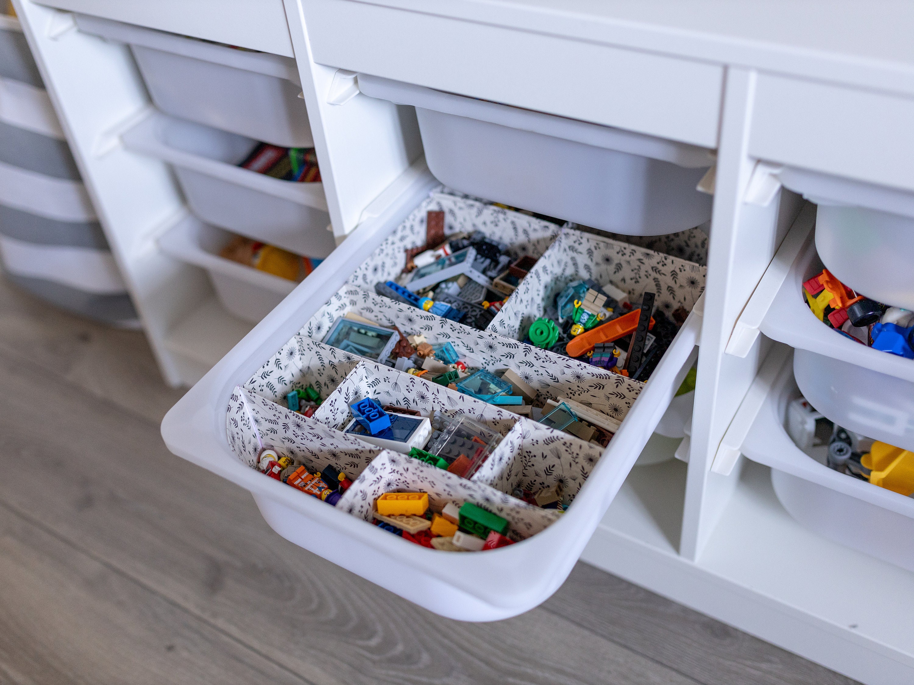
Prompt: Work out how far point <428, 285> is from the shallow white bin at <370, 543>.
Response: 12.7 in

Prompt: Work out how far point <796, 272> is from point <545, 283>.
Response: 8.1 in

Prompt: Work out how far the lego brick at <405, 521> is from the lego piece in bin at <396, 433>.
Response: 3.1 in

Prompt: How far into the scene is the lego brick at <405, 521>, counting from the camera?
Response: 31.9 in

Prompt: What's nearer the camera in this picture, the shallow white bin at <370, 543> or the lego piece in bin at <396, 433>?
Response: The shallow white bin

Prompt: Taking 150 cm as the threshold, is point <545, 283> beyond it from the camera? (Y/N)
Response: N

